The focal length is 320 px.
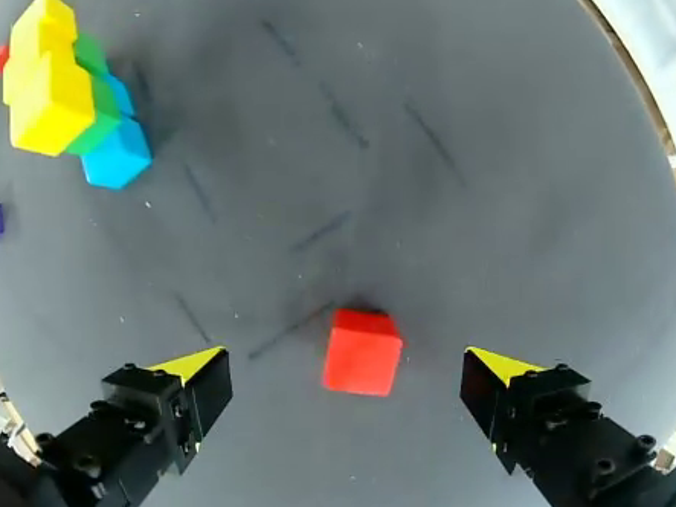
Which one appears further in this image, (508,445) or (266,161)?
(266,161)

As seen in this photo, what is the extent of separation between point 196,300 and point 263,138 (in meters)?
0.10

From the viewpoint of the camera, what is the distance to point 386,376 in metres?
0.13

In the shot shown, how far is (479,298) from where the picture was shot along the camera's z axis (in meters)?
0.16

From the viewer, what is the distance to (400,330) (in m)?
0.16

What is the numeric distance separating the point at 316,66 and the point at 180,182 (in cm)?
9.7

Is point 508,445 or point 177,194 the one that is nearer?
point 508,445

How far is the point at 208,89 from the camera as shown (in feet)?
0.51

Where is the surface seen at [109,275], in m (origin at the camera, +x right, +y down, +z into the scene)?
(-0.147, 0.016, 0.169)

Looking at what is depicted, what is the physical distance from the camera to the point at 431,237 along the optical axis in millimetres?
157

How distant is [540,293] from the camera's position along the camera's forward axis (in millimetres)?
157

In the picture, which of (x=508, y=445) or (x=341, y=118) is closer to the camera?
(x=508, y=445)

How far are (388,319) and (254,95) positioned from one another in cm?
13.7

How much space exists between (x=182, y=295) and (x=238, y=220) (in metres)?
0.06

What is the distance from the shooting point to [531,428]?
0.06 meters

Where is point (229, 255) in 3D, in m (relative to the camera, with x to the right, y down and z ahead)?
(-0.057, 0.002, 0.163)

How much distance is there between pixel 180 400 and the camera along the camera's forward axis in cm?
7.2

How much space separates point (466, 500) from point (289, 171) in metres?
0.25

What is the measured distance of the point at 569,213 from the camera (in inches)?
5.96

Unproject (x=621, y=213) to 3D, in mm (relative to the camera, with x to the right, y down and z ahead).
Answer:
(184, -24, 148)

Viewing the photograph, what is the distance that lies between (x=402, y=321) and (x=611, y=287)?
0.473ft
